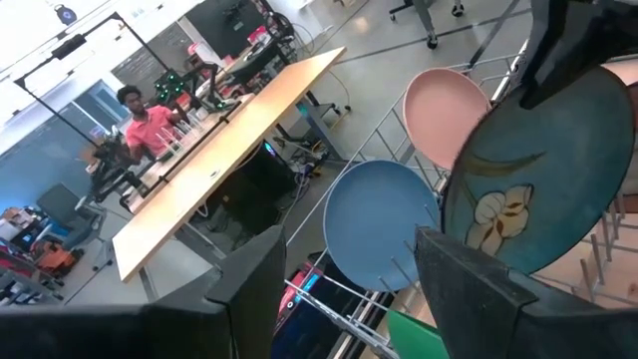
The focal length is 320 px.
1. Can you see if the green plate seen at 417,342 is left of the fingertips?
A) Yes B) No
B
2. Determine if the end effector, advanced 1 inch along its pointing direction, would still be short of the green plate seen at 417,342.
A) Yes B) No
A
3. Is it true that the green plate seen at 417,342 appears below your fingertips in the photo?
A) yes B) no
A
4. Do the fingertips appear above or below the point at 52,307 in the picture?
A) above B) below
A
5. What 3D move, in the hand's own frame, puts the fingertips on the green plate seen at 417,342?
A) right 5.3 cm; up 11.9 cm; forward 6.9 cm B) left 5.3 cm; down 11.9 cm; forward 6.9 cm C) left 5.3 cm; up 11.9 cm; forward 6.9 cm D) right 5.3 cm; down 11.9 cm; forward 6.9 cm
D
